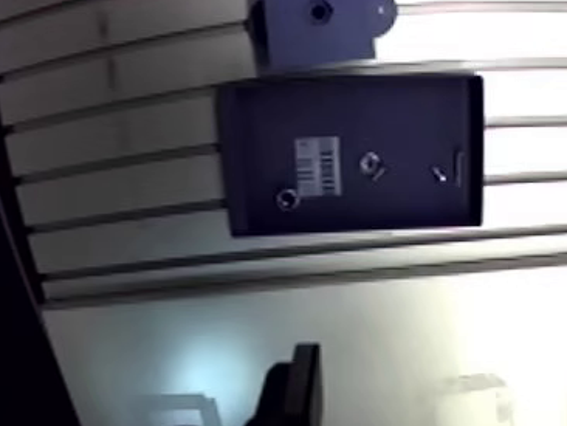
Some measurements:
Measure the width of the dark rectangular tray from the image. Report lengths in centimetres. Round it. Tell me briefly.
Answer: Close to 13 centimetres.
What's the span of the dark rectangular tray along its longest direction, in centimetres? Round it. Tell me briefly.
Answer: Probably 21 centimetres.
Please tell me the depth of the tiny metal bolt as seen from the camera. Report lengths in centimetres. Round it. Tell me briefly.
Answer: Close to 49 centimetres.
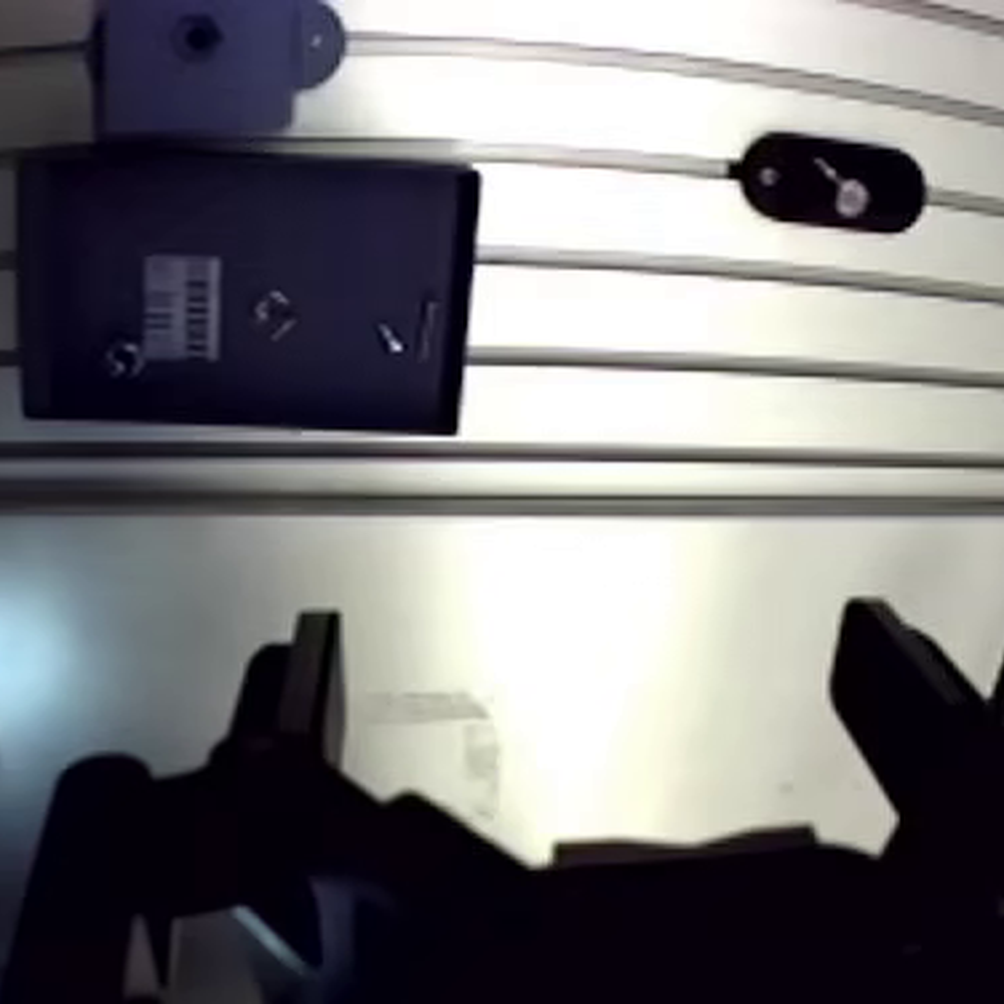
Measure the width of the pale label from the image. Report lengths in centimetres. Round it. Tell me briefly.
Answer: Close to 4 centimetres.
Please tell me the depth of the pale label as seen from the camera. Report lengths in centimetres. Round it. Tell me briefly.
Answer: Close to 47 centimetres.
